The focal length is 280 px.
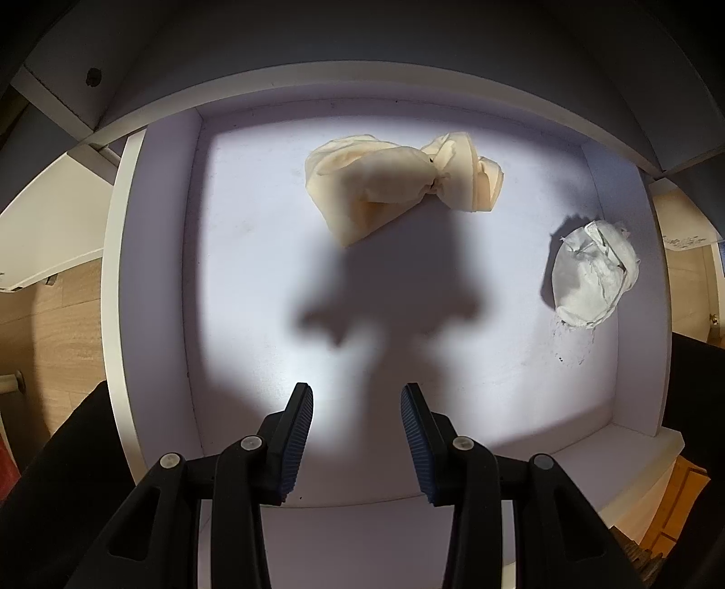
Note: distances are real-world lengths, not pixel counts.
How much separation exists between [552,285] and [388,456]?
0.19m

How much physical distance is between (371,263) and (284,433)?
0.13 metres

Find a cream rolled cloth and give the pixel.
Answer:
[399, 186]

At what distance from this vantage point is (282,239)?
17.7 cm

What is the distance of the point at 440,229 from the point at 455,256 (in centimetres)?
2.2

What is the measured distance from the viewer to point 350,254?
18.2 cm

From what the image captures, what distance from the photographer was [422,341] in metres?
0.18

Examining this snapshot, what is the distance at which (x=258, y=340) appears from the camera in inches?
6.91

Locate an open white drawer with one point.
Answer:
[150, 295]

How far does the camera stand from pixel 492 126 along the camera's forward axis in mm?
194

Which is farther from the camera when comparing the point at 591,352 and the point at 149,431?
the point at 591,352

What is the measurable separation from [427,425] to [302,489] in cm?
14.3

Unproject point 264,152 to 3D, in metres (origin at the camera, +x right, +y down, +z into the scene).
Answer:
(-0.069, -0.123, 0.176)

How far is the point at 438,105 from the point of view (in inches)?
7.45

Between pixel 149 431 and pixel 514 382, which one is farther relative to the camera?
pixel 514 382

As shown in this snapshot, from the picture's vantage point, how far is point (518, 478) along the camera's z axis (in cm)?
6.7

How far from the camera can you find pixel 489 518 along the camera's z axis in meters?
0.05

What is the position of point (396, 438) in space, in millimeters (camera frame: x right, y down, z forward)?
(29, 87, 183)
